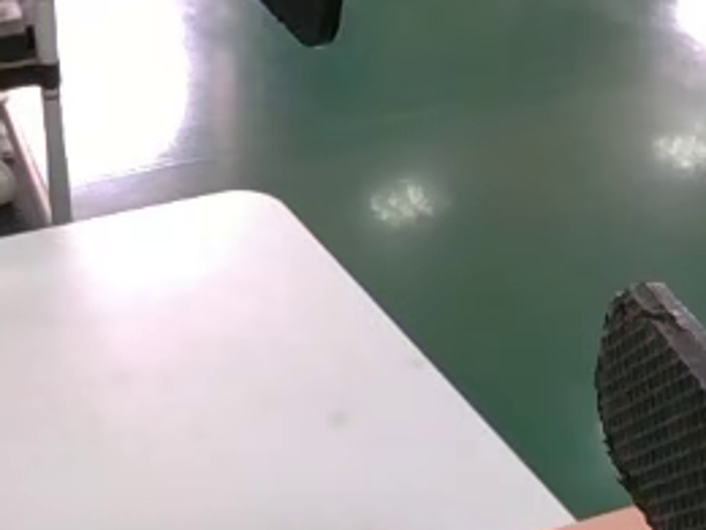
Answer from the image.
Input: Using depth, how far is the white table at pixel 120,379 from point 392,376? A rough figure will do.
Output: Approximately 23 centimeters.
Input: I'd like to know the distance between point 180,376 and point 362,368. A rough figure will do.
Output: Approximately 16 centimeters.
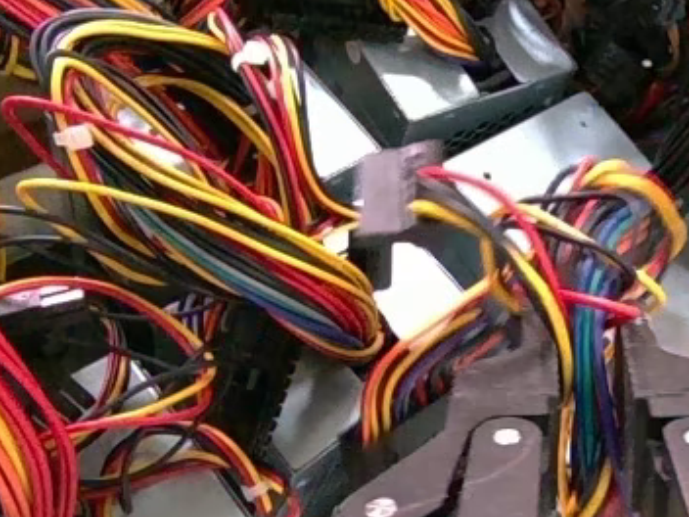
Input: Using depth, how far is point 241,324 from point 327,89? A rough figure will do.
Output: Approximately 12 centimeters.
Input: I'd like to know the distance between point 147,461 and point 529,416. A rough figure will do.
Output: Approximately 14 centimeters.
